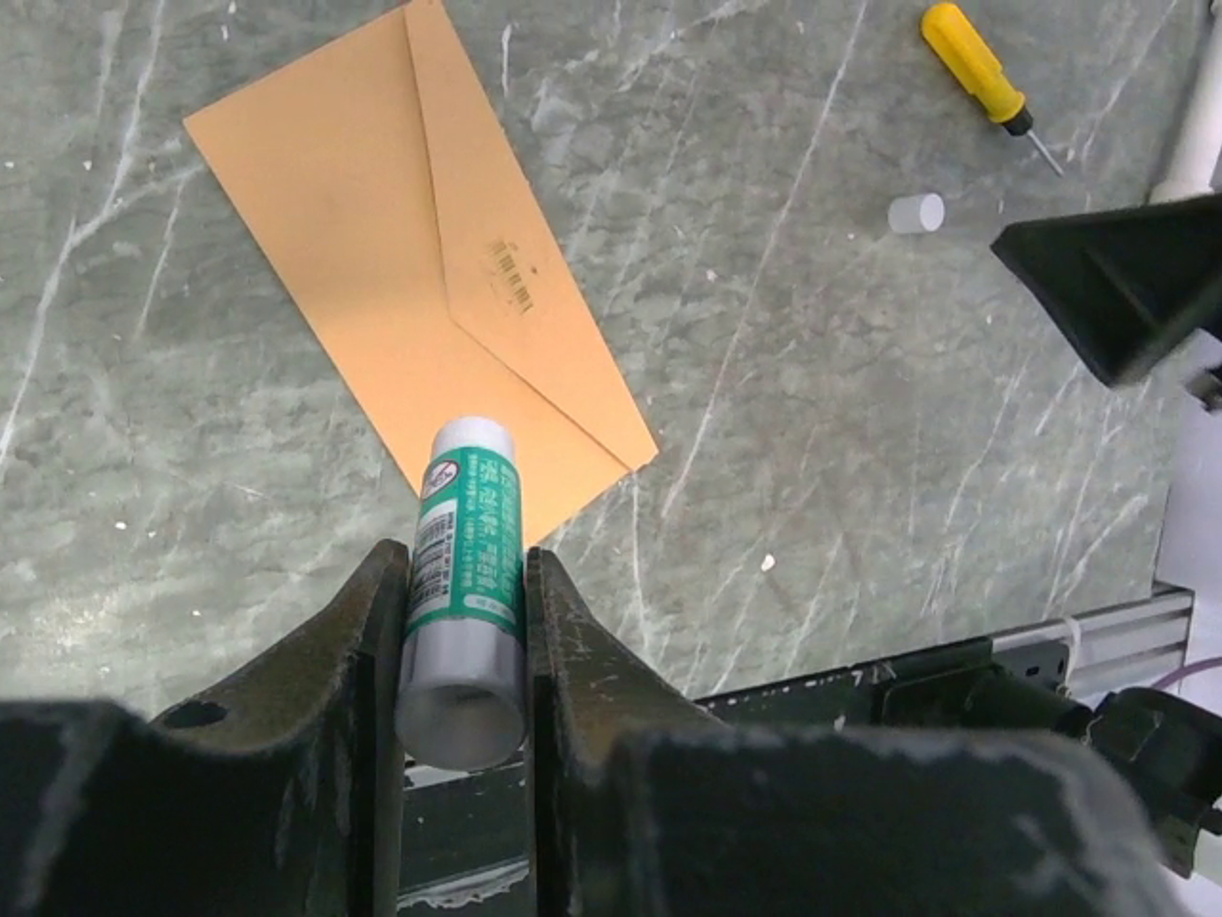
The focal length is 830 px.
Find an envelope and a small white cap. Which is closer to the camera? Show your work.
Envelope: pixel (358, 151), depth ≈ 31.5 cm
Small white cap: pixel (913, 211), depth ≈ 44.1 cm
Depths: 31.5 < 44.1
Answer: envelope
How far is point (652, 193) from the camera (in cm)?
38.1
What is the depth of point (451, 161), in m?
0.330
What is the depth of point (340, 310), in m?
0.322
